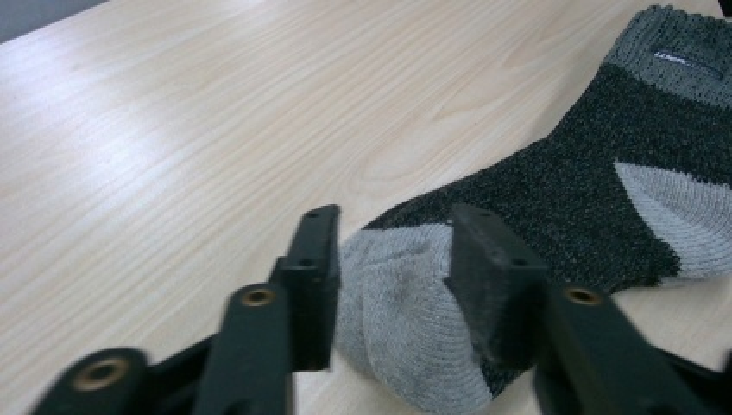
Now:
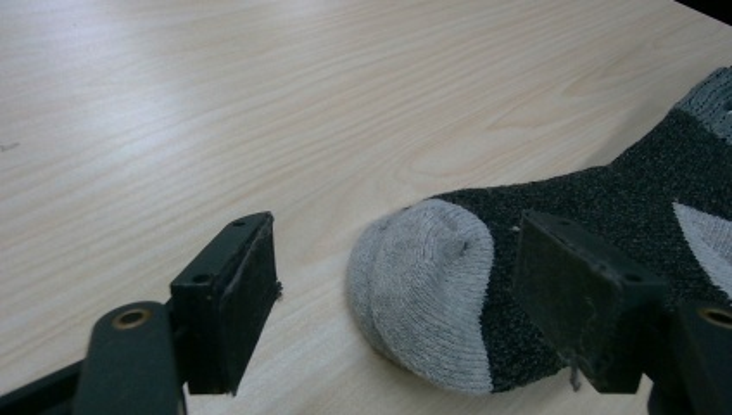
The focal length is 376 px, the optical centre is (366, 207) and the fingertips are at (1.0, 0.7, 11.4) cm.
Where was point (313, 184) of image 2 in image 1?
[274, 211]
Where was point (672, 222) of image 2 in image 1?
[615, 182]
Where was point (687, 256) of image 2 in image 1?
[631, 215]
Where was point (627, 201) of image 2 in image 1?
[573, 170]
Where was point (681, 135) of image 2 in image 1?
[613, 90]
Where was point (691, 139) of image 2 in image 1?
[623, 92]
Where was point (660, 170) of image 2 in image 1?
[598, 131]
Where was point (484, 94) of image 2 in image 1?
[426, 83]
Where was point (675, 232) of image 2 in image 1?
[619, 192]
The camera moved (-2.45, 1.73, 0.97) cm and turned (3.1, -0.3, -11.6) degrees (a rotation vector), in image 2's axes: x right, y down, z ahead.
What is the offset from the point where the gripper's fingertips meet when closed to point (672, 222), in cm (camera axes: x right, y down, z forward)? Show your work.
In image 1: (615, 182)
Lens distortion: small
Corrected for the turn = (615, 182) rotated by (-3.1, 0.3, 11.6) degrees = (616, 253)
Shift in x = 616 - 672 = -56 px
Pixels from centre = 616 - 366 = 250 px
Depth = (focal length · move right - pixels from centre · move ahead) / shift = (376 · (-2.45) - 250 · 0.97) / (-56) = (-921.2 - 242.5) / (-56) = -1163.7 / (-56) = 20.8 cm
Right of the camera ≈ 17.2 cm
Down from the camera ≈ 0.8 cm
From the fingertips = (right, down, depth) - fingertips = (17.2, 0.8, 20.8) - (1.0, 0.7, 11.4) = (16.2, 0.1, 9.4) cm
Would closing now pinch that exact spot? no
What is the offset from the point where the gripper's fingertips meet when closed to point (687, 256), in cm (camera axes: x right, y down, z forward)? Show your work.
In image 1: (631, 215)
Lens distortion: small
Corrected for the turn = (631, 215) rotated by (-3.1, 0.3, 11.6) degrees = (627, 289)
Shift in x = 627 - 687 = -60 px
Pixels from centre = 627 - 366 = 261 px
Depth = (focal length · move right - pixels from centre · move ahead) / shift = (376 · (-2.45) - 261 · 0.97) / (-60) = (-921.2 - 253.17) / (-60) = -1174.37 / (-60) = 19.6 cm
Right of the camera ≈ 17.0 cm
Down from the camera ≈ 2.6 cm
From the fingertips = (right, down, depth) - fingertips = (17.0, 2.6, 19.6) - (1.0, 0.7, 11.4) = (16.0, 1.9, 8.2) cm
Would closing now pinch that exact spot? no
